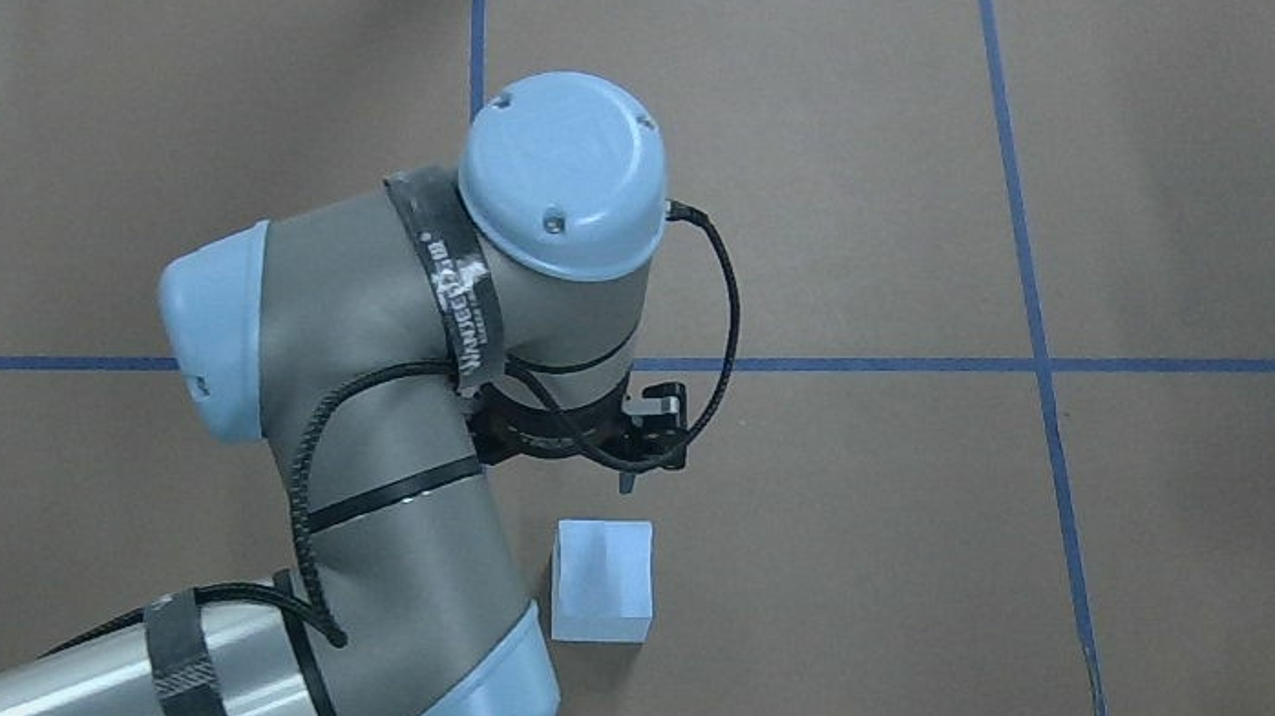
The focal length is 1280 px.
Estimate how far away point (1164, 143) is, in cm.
97.4
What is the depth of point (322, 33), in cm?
99.9
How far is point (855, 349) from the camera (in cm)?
90.5
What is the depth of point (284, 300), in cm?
46.2
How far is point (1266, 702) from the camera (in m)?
0.82
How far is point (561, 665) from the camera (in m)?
0.83
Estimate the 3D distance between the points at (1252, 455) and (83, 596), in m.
0.80
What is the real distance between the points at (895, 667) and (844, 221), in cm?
33.6
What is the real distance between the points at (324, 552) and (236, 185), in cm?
55.0
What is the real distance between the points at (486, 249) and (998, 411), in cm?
55.0
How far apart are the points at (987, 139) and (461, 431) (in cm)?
67.2
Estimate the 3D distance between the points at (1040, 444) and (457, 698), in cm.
58.0
